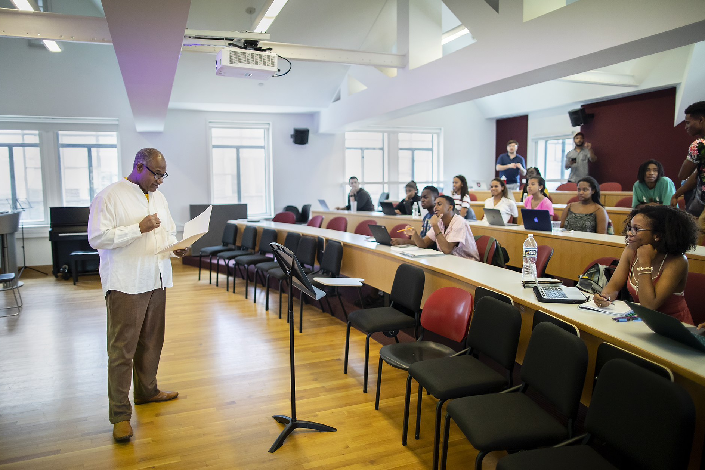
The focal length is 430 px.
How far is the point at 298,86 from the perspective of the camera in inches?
340

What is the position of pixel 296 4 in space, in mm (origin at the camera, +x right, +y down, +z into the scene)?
(-860, -3550, 6648)

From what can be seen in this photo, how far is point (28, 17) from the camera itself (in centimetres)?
403

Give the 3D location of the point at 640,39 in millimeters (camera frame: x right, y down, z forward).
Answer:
(2314, -1576, 3521)

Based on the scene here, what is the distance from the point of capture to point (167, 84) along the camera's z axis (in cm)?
502

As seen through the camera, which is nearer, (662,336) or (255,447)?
(662,336)

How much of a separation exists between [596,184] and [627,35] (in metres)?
1.51

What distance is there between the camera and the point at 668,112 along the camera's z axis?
7.88 m

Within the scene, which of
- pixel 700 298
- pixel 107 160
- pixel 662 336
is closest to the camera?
pixel 662 336

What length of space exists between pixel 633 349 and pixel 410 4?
19.4ft

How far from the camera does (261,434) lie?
2549 mm

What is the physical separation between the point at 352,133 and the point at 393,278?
24.2ft

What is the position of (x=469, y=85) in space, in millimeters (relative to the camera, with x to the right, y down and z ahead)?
(1401, -1790, 5201)

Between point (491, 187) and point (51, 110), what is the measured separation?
7.89 meters

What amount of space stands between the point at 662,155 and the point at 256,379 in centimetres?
837

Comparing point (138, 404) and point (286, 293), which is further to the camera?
point (286, 293)

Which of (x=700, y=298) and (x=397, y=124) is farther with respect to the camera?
(x=397, y=124)

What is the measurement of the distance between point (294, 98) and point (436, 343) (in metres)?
7.29

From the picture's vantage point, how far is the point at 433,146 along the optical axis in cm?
1152

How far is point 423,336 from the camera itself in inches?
117

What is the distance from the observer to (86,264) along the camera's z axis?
765 cm

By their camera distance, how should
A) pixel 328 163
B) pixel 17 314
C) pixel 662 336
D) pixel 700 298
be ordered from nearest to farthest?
pixel 662 336 < pixel 700 298 < pixel 17 314 < pixel 328 163

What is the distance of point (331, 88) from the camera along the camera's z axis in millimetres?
8942
